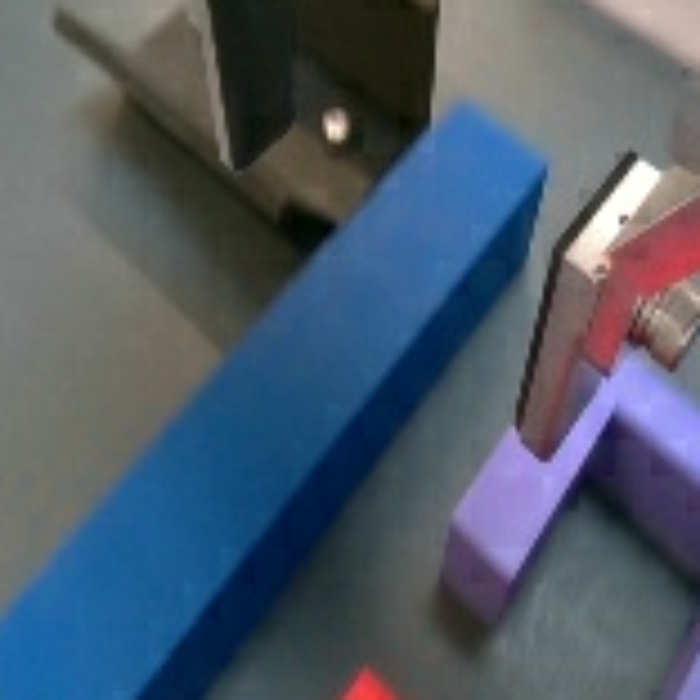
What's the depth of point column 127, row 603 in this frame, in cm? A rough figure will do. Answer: about 17 cm
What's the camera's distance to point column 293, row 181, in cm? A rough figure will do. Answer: about 27 cm
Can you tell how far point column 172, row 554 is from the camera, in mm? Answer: about 175 mm
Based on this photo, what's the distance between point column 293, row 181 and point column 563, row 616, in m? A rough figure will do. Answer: about 0.15 m
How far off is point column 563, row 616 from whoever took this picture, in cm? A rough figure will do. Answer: about 20 cm
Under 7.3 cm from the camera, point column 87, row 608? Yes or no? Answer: no
